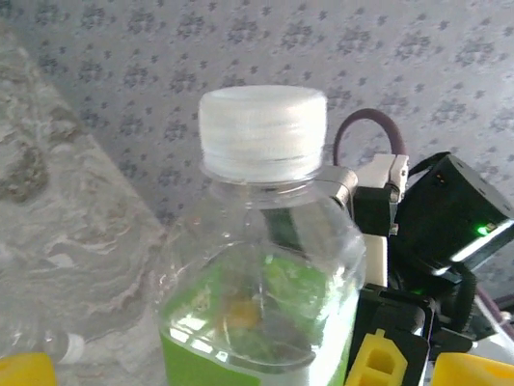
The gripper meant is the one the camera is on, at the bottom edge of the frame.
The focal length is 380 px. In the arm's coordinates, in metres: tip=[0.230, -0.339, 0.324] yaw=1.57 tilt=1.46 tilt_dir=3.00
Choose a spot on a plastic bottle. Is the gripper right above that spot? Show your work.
Plastic bottle: at (258, 272)
Going straight down, the gripper lands at: (234, 378)
Gap right in the image ~ -0.011 m (as if seen from straight overhead; perspective puts the point's pixel right of the landing spot)
Gap up in the image ~ 0.018 m
Image right, in the arm's axes = (cos(yaw), sin(yaw)) = (cos(1.57), sin(1.57)) = (0.001, 1.000)
Image up, in the arm's axes = (-sin(yaw), cos(yaw)) = (-1.000, 0.001)
Move = gap right * image right + gap up * image up = -0.011 * (0.001, 1.000) + 0.018 * (-1.000, 0.001) = (-0.018, -0.011) m
New position = tip + move = (0.230, -0.339) + (-0.018, -0.011) = (0.212, -0.350) m
Distance to move = sqrt((-0.018)**2 + (-0.011)**2) = 0.021 m
Lined up (within 0.02 m)? 0.021 >= 0.02, so no
